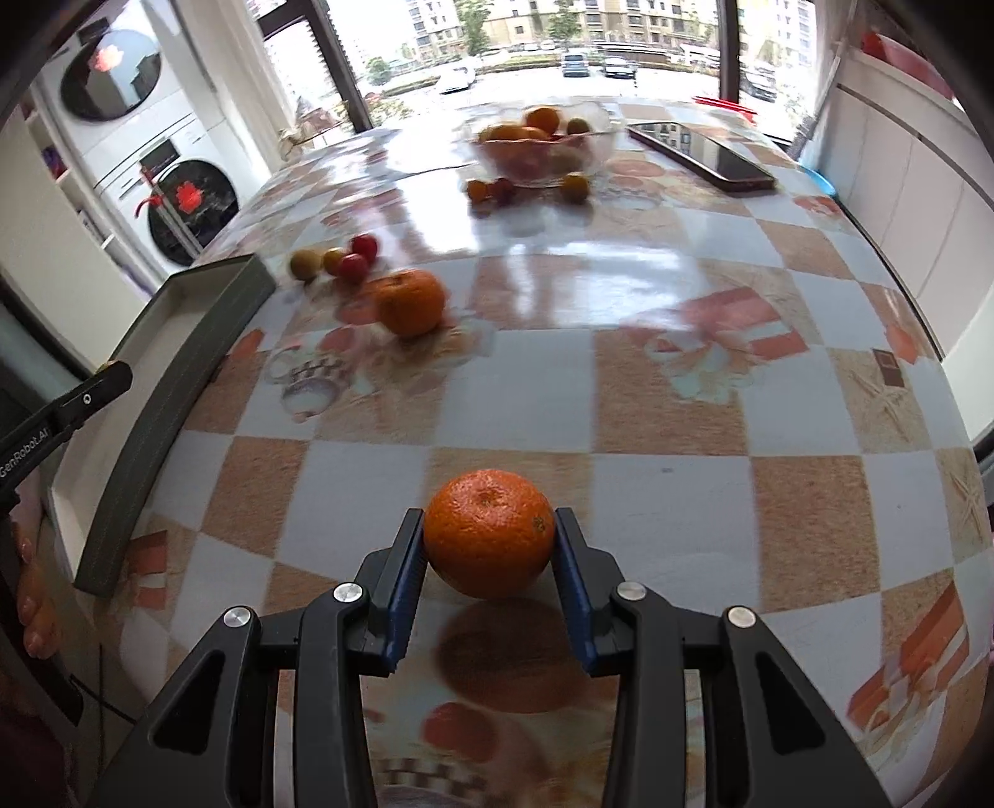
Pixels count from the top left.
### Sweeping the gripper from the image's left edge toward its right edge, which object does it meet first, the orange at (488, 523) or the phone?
the orange

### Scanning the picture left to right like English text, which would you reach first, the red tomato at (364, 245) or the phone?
the red tomato

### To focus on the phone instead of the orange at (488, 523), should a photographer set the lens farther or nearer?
farther

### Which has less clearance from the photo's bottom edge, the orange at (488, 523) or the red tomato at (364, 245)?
the orange

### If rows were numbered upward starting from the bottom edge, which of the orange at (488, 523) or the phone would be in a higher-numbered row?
the phone

